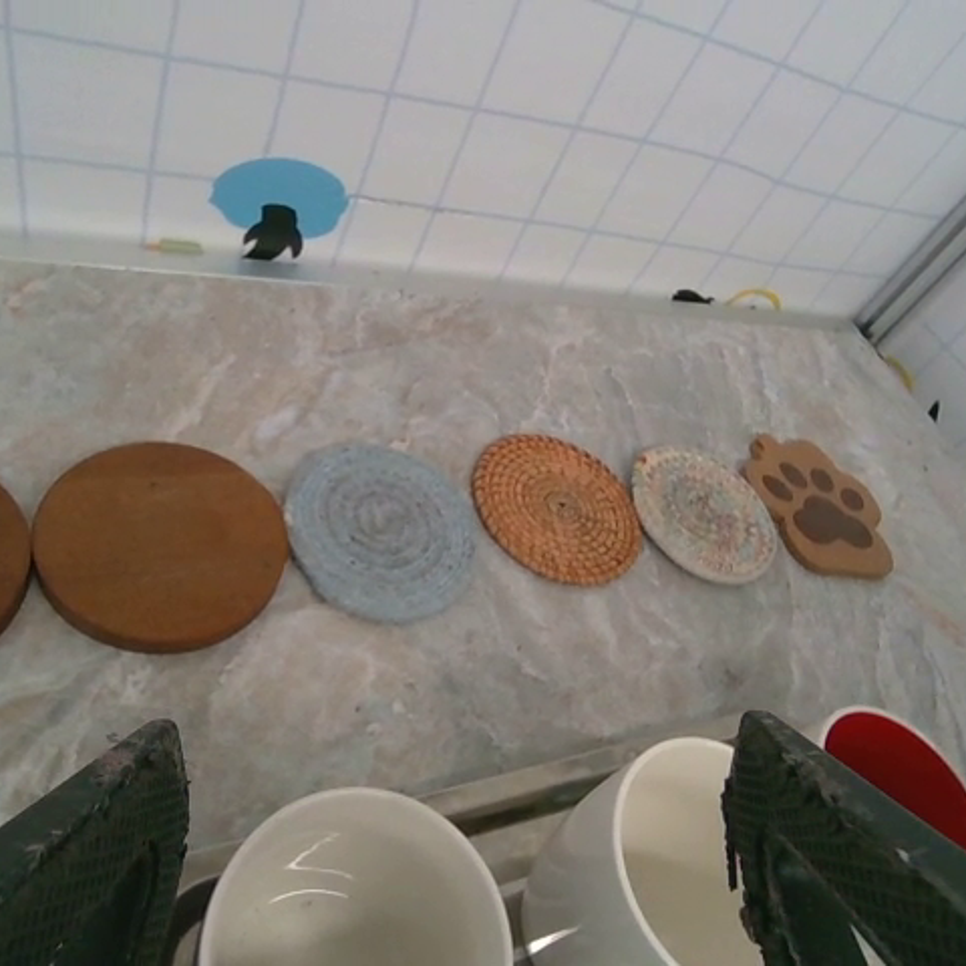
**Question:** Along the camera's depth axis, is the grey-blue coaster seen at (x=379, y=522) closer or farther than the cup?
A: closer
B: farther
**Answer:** B

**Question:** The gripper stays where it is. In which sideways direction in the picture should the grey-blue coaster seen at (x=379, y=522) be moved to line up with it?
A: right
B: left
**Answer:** A

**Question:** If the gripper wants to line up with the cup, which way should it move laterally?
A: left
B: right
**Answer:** A

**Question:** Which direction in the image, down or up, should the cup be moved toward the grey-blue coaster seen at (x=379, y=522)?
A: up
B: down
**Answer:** A

